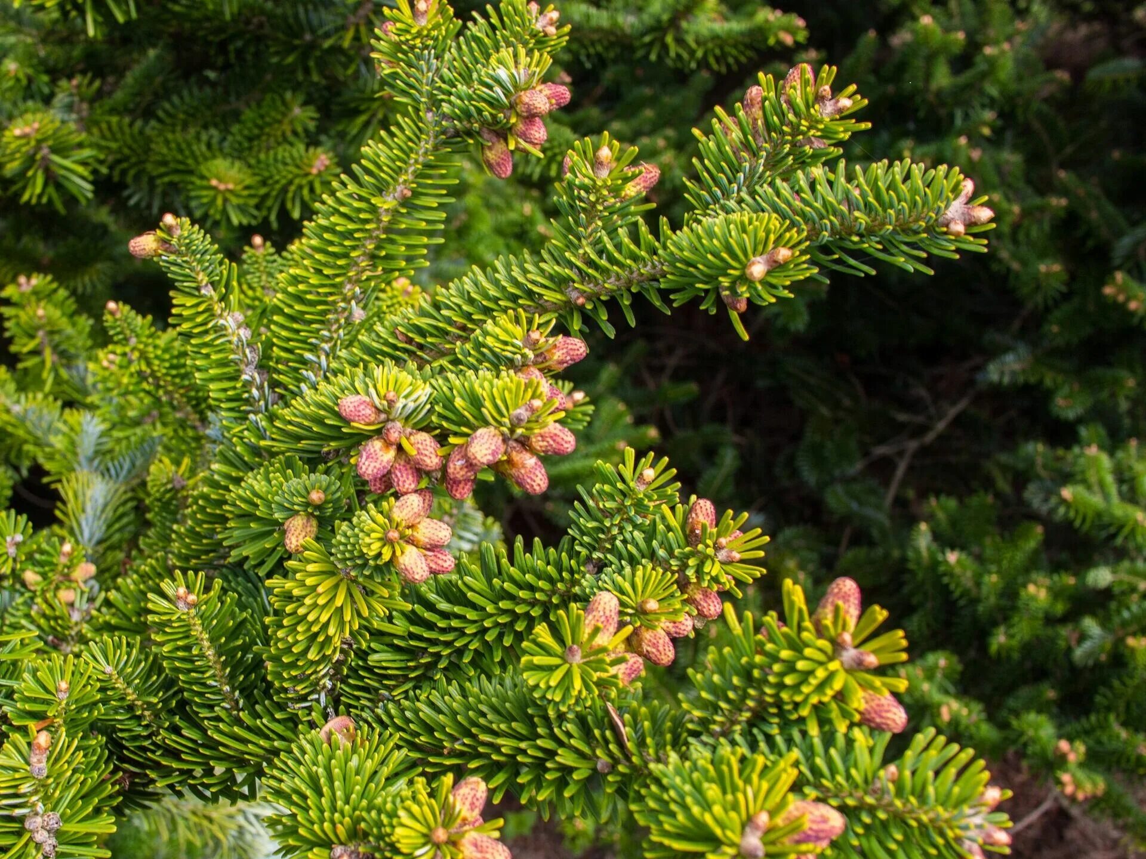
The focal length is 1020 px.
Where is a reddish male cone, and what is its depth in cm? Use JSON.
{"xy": [814, 822], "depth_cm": 25.1}
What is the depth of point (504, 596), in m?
0.332
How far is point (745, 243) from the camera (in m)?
0.316
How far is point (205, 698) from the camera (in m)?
0.337
